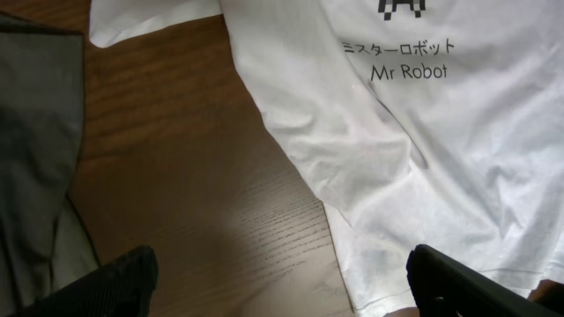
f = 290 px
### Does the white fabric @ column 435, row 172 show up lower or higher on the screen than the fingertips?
higher

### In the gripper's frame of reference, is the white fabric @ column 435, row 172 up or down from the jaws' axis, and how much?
7.5 cm down

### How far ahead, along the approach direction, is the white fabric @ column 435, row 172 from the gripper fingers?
about 19.9 cm

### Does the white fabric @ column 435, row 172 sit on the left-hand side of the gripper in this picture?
no

